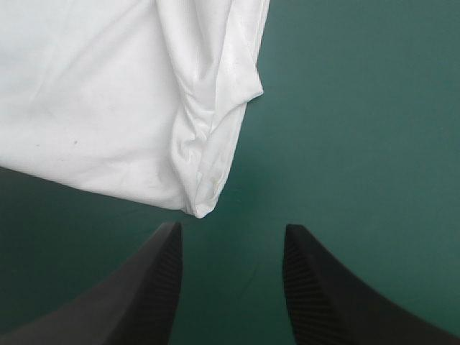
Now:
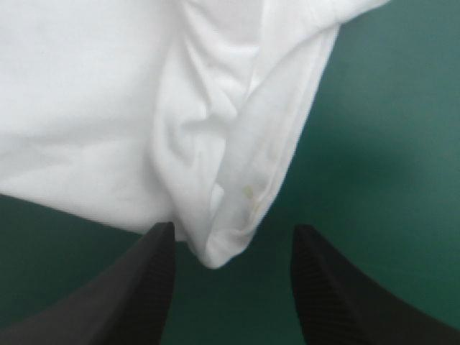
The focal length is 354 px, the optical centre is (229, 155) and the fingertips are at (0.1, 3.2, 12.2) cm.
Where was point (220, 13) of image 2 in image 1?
[197, 98]
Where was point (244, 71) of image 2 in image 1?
[209, 121]
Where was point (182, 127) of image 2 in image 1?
[184, 143]
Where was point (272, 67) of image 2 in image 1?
[220, 121]
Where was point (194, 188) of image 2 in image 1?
[189, 172]
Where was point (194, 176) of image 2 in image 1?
[189, 166]
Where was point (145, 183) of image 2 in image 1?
[161, 179]
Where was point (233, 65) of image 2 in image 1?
[205, 118]
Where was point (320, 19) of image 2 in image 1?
[238, 100]
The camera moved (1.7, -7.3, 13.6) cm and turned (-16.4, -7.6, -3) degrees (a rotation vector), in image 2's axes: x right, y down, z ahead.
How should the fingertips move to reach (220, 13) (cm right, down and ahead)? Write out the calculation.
Match in image 1: (197, 98)
Lens distortion: small, but the point shifts too little to triangulate reliably
Depth by eye ≈ 10.6 cm
Right of the camera = (x - centre x) * depth / focal length = (220 - 229) * 10.6 / 354 = -0.3 cm
Down from the camera = (y - centre y) * depth / focal length = (13 - 155) * 10.6 / 354 = -4.3 cm
Offset = (right, down, depth) - fingertips = (-0.3, -4.3, 10.6) - (0.1, 3.2, 12.2) = (-0.4, -7.5, -1.6) cm
Between the fingers? no
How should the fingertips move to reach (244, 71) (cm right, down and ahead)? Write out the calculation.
Match in image 1: (209, 121)
Lens distortion: small
With the camera's turn undone = (209, 121) rotated by (16.4, 7.6, 3) degrees = (261, 13)
Parallax in y = 13 - 71 = -58 px
Pixels from centre = 13 - 155 = -142 px
Depth = (focal length * move down - pixels from centre * move ahead) / parallax = (354 * (-7.3) - (-142) * 13.6) / (-58) = (-2584.2 - (-1931.2)) / (-58) = -653 / (-58) = 11.3 cm
Right of the camera = (x - centre x) * depth / focal length = (244 - 229) * 11.3 / 354 = 0.5 cm
Down from the camera = (y - centre y) * depth / focal length = (71 - 155) * 11.3 / 354 = -2.7 cm
Offset = (right, down, depth) - fingertips = (0.5, -2.7, 11.3) - (0.1, 3.2, 12.2) = (0.4, -5.9, -0.9) cm
Between the fingers? no
